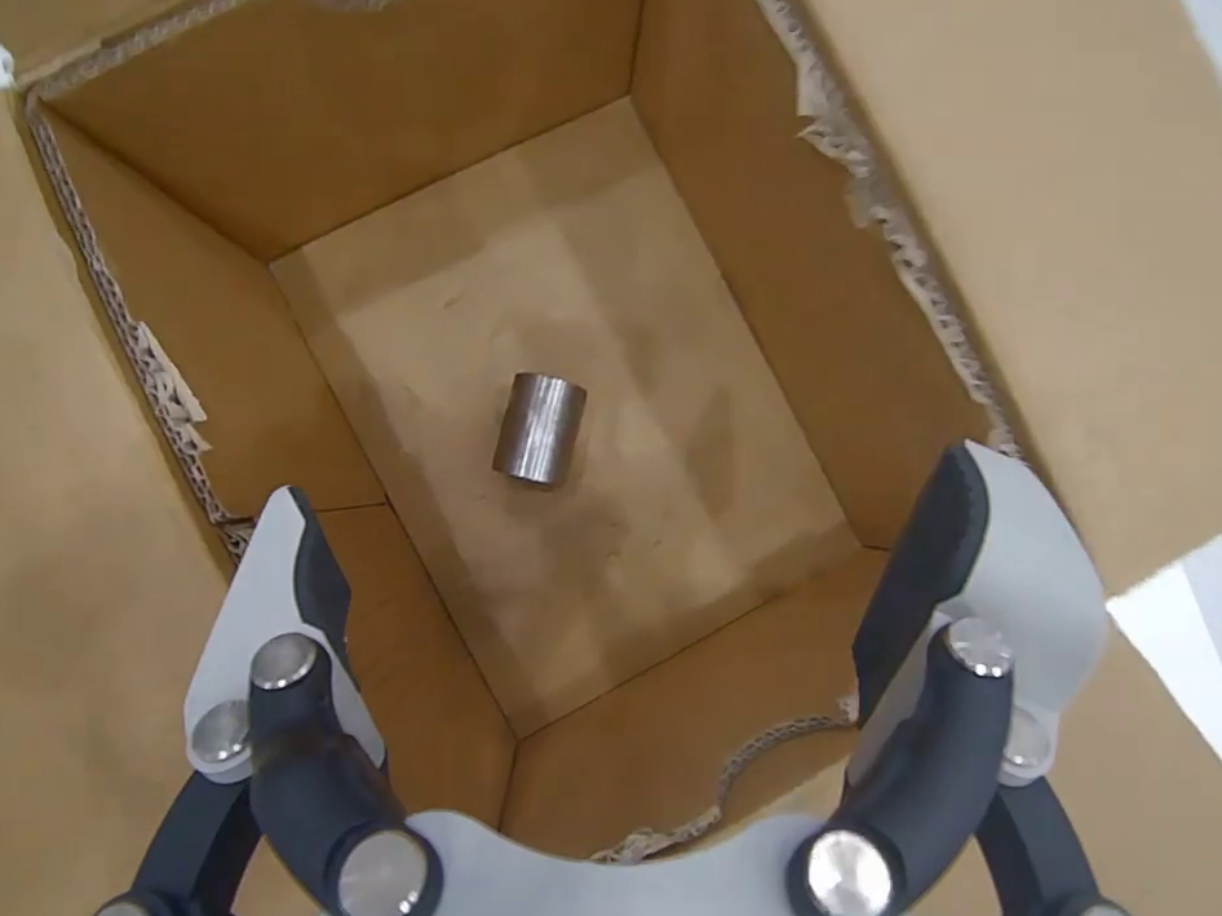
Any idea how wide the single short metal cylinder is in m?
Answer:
0.037 meters or so.
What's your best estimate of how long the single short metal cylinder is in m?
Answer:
Estimated 0.053 meters.
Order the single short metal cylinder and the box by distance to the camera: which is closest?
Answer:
Going with the box.
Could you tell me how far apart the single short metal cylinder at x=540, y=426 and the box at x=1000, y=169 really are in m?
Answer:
Roughly 0.210 meters in a straight line.
